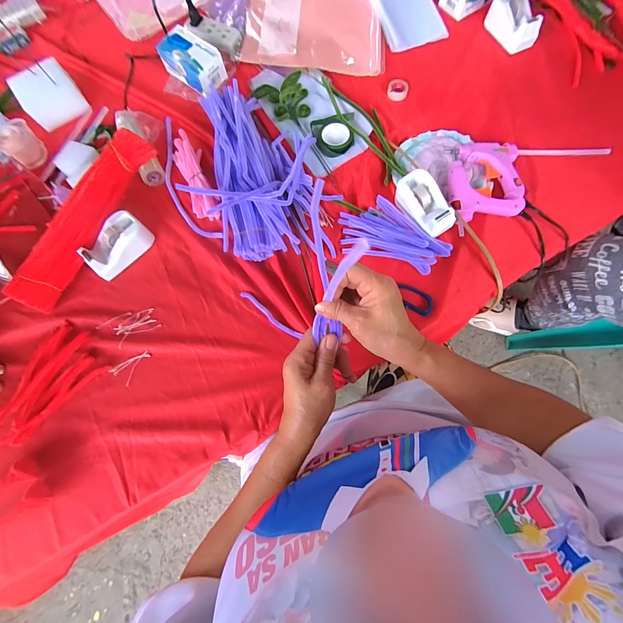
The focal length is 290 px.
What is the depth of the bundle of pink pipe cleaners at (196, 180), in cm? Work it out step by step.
Edges: (179, 129), (212, 220)
Actual size ≈ 16.0 cm
Size in the image = sqrt((212 - 179)^2 + (220 - 129)^2) = 97 px
Depth = focal length * actual size / size in the image = 290 * 16.0 / 97 = 47.8 cm
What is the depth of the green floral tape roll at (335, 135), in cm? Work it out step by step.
Edges: (327, 117), (340, 155)
Actual size ≈ 6.9 cm
Size in the image = sqrt((340 - 327)^2 + (155 - 117)^2) = 40 px
Depth = focal length * actual size / size in the image = 290 * 6.9 / 40 = 50.0 cm
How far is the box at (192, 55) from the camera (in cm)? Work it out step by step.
Edges: (161, 39), (224, 81)
Actual size ≈ 13.8 cm
Size in the image = sqrt((224 - 161)^2 + (81 - 39)^2) = 76 px
Depth = focal length * actual size / size in the image = 290 * 13.8 / 76 = 52.7 cm
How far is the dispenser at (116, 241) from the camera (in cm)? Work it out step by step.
Edges: (140, 222), (92, 270)
Actual size ≈ 10.5 cm
Size in the image = sqrt((140 - 92)^2 + (270 - 222)^2) = 68 px
Depth = focal length * actual size / size in the image = 290 * 10.5 / 68 = 44.8 cm
